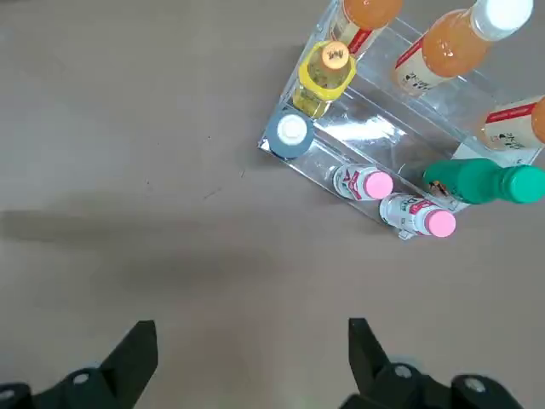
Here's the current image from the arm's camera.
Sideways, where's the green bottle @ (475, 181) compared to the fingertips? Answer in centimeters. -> To be in line with the green bottle @ (475, 181), the fingertips should slide 27.6cm to the right.
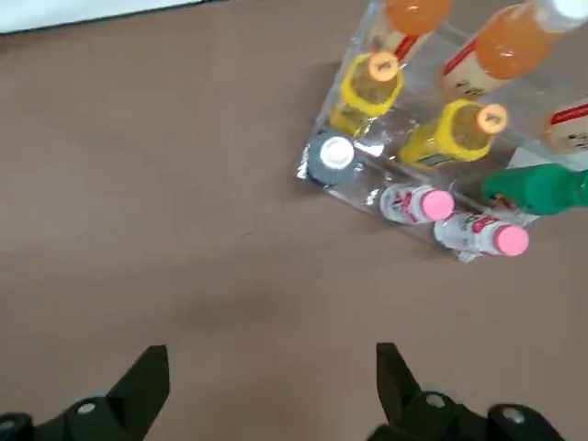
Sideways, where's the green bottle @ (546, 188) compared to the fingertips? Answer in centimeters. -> To be in line with the green bottle @ (546, 188), the fingertips should slide 30.7cm to the right.
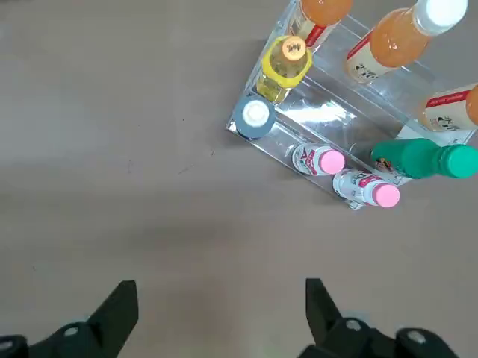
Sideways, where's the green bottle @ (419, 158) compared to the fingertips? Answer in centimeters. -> To be in line with the green bottle @ (419, 158), the fingertips should slide 27.7cm to the right.
